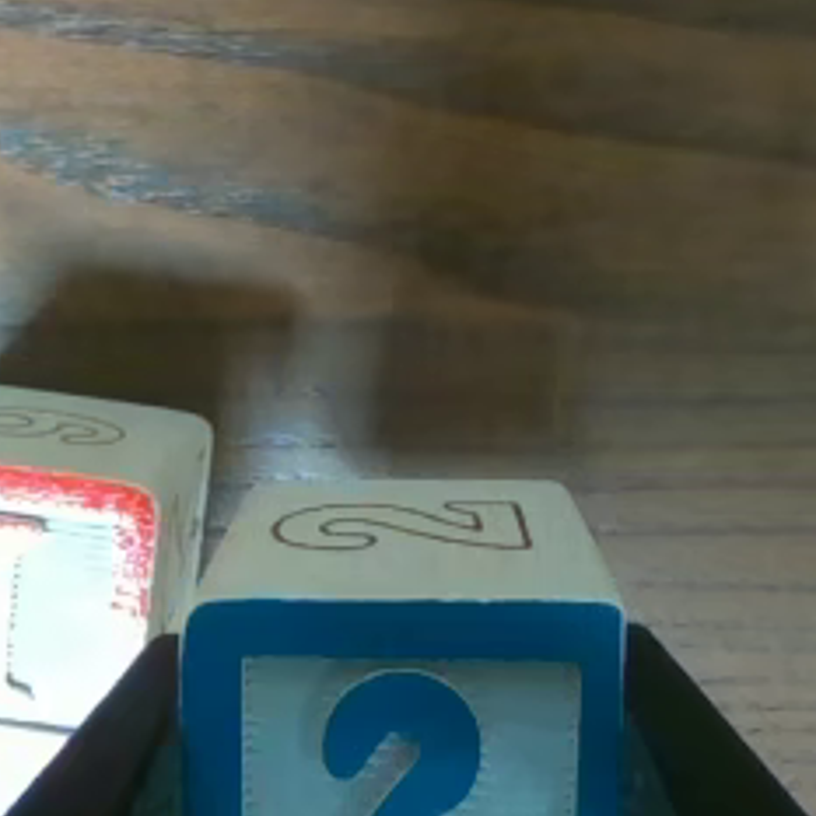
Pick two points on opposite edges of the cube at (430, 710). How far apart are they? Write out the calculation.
Actual size ≈ 3.0 cm
Edges: (183, 710), (621, 710)
Apparent size = 621 - 183 = 438 px
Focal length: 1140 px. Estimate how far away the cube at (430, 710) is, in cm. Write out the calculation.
Distance = focal length * actual size / apparent size = 1140 * 3.0 / 438 = 7.8 cm
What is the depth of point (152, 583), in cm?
10.6
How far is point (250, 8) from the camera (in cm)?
12.9
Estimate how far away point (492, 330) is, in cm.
13.3
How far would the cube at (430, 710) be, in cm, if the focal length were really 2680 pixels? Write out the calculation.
Distance = focal length * actual size / apparent size = 2680 * 3.0 / 438 = 18.4 cm
